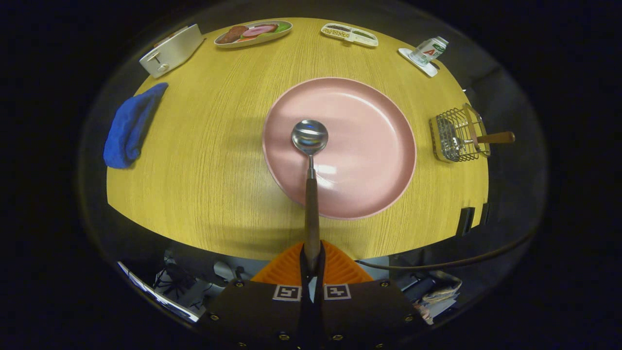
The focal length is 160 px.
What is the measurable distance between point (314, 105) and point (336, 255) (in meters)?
0.208

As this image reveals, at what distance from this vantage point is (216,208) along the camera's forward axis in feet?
0.572

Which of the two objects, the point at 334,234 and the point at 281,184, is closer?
the point at 281,184

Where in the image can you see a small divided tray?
(349, 35)

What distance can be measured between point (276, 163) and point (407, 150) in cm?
19.0

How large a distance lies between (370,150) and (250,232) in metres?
0.207

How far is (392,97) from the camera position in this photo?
23.9 cm

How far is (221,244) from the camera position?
16.8 centimetres

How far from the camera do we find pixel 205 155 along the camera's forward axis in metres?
0.178

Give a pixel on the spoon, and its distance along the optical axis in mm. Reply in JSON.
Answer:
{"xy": [310, 146], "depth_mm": 183}

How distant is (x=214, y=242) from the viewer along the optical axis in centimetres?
16.6

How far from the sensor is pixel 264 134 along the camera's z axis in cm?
16.2

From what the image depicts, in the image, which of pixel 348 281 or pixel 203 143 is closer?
pixel 348 281

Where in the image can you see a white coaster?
[427,68]

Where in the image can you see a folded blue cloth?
(130,125)

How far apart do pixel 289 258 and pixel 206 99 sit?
284 millimetres

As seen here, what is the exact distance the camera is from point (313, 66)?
217 mm

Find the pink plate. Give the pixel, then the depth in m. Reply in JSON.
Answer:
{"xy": [369, 146], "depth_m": 0.211}

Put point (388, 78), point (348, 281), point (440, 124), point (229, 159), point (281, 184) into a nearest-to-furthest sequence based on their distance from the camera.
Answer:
point (348, 281), point (281, 184), point (229, 159), point (440, 124), point (388, 78)

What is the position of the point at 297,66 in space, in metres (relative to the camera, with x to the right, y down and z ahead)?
(-0.033, -0.229, 0.211)

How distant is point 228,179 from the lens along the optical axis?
0.595ft

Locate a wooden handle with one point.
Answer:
(495,138)

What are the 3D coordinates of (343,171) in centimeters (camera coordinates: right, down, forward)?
(3.7, -0.8, 20.1)
